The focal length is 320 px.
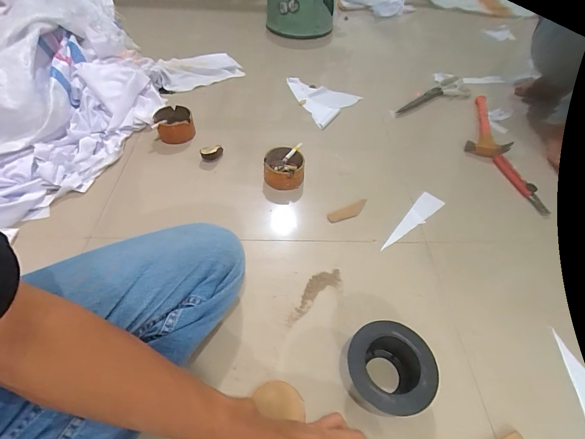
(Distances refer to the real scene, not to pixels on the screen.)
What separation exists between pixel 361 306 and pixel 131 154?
0.599 m

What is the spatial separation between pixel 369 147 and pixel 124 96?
1.971 feet

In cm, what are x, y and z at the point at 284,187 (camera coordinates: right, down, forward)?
(-1.7, -6.6, 65.2)

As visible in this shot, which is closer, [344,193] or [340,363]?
[340,363]

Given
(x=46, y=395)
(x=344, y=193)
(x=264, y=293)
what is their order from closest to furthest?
(x=46, y=395)
(x=264, y=293)
(x=344, y=193)

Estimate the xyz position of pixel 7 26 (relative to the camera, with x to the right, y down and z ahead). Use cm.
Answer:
(-66.8, -45.2, 75.1)

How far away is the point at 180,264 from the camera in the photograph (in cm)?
39.0

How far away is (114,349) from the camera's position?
0.966ft

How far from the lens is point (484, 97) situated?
968 mm

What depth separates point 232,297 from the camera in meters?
0.439

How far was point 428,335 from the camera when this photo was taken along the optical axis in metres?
0.477

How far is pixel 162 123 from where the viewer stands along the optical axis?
2.363 ft

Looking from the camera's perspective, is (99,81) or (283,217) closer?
(283,217)

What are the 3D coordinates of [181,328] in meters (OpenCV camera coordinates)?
(-0.129, 0.127, 0.375)

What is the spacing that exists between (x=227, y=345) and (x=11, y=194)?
0.496m

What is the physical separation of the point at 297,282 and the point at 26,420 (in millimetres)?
352

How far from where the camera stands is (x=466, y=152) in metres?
0.785

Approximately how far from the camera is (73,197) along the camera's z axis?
621mm

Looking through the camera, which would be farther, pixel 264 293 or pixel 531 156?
pixel 531 156

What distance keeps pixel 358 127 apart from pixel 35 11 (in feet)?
2.796

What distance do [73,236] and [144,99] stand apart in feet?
1.361

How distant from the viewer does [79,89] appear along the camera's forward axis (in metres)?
0.723

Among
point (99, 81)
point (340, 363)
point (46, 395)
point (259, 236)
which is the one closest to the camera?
point (46, 395)
